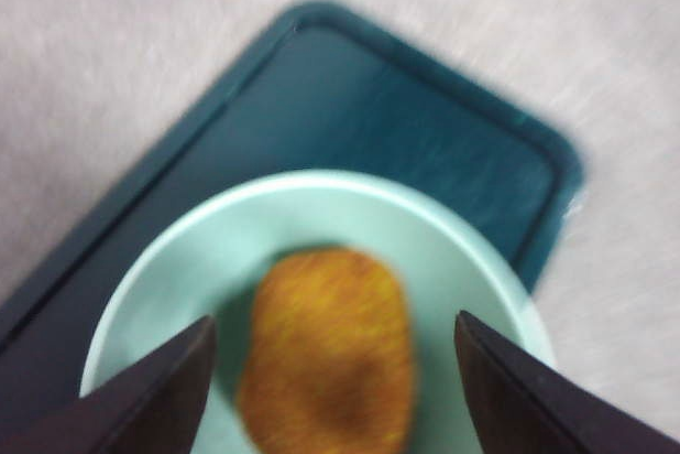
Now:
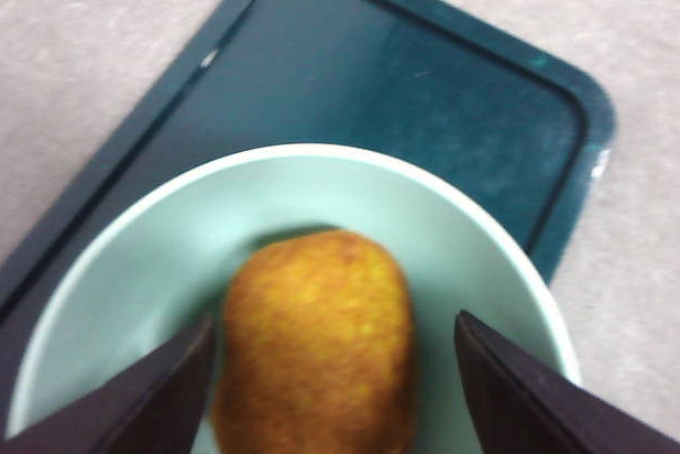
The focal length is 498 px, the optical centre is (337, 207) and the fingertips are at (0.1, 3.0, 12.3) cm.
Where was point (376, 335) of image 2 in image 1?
[382, 336]
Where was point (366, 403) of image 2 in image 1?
[372, 393]
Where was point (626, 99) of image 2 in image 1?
[592, 158]
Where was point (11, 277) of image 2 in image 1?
[52, 271]
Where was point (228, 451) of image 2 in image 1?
[254, 426]
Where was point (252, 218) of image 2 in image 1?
[274, 235]
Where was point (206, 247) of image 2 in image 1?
[235, 256]
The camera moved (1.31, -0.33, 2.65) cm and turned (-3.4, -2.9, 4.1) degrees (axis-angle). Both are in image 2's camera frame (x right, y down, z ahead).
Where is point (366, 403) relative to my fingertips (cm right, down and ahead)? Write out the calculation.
Match in image 1: (372, 393)
Lens distortion: small
Corrected for the turn = (372, 393) rotated by (3.4, 2.9, -4.1) degrees = (408, 357)
Shift in y = 357 − 403 = -46 px
Pixels from centre = 357 − 207 = 150 px
Depth = (focal length × move down − pixels from centre × move ahead) ÷ shift = (498 × (-0.33) − 150 × 2.65) ÷ (-46) = (-164.34 − 397.5) ÷ (-46) = -561.84 ÷ (-46) = 12.2 cm
Right of the camera = (x − centre x) × depth ÷ focal length = (366 − 337) × 12.2 ÷ 498 = 0.7 cm
Down from the camera = (y − centre y) × depth ÷ focal length = (403 − 207) × 12.2 ÷ 498 = 4.8 cm
From the fingertips = (right, down, depth) − fingertips = (0.7, 4.8, 12.2) − (0.1, 3.0, 12.3) = (0.6, 1.8, -0.1) cm
Between the fingers? maybe
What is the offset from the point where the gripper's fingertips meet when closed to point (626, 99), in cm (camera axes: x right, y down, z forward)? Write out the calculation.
Match in image 1: (592, 158)
Lens distortion: small
Corrected for the turn = (592, 158) rotated by (3.4, 2.9, -4.1) degrees = (622, 106)
Shift in y = 106 − 99 = 7 px, too small to triangulate
Estimated depth ≈ 20.7 cm
Right of the camera = (x − centre x) × depth ÷ focal length = (626 − 337) × 20.7 ÷ 498 = 12.0 cm
Down from the camera = (y − centre y) × depth ÷ focal length = (99 − 207) × 20.7 ÷ 498 = -4.5 cm
From the fingertips = (right, down, depth) − fingertips = (12.0, -4.5, 20.7) − (0.1, 3.0, 12.3) = (11.9, -7.5, 8.4) cm
Between the fingers? no
